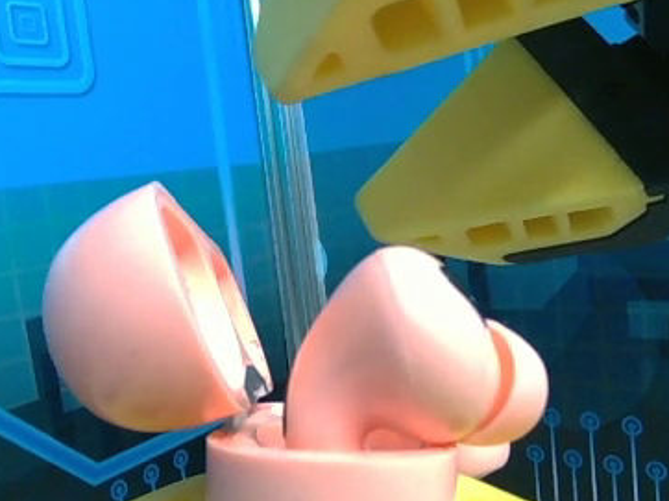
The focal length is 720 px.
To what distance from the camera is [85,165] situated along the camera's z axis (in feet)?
2.05

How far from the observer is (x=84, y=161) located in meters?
0.62

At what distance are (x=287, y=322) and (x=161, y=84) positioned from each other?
0.971 ft

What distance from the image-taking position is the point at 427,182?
6.73 inches

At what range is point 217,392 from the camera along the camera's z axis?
64mm

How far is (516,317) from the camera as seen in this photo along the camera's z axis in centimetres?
68.6

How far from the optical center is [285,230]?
0.80 metres

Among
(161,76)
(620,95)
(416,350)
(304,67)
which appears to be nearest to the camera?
(416,350)

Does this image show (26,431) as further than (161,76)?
No

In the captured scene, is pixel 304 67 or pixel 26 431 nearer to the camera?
pixel 304 67

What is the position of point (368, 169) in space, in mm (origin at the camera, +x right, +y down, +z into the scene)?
(35, -85, 759)

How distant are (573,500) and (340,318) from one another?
0.70 metres

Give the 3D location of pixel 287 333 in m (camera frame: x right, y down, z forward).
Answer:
(-0.054, 0.094, 0.819)

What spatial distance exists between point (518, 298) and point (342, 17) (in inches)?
23.90

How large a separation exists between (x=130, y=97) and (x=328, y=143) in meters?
0.22

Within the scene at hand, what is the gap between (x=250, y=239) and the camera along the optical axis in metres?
0.78

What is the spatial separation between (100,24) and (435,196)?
1.836 feet

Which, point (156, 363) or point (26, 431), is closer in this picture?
point (156, 363)

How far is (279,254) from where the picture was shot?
80.9cm

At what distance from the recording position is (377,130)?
74.5 cm

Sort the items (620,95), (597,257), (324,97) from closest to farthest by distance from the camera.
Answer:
(620,95)
(597,257)
(324,97)

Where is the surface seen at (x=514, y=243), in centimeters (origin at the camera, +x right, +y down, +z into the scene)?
(4.3, -0.2, 17.2)

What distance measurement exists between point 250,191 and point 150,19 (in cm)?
20.5
